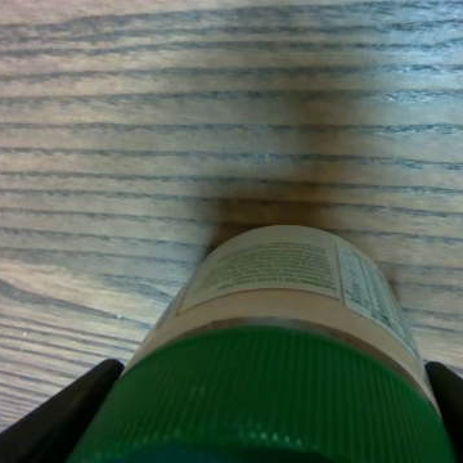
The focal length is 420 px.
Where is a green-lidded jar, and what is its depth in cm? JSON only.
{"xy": [274, 374], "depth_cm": 6.1}
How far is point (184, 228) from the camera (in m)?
0.13
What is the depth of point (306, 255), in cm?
10.1
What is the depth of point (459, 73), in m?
0.11
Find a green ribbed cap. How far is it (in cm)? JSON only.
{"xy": [246, 387], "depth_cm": 5.8}
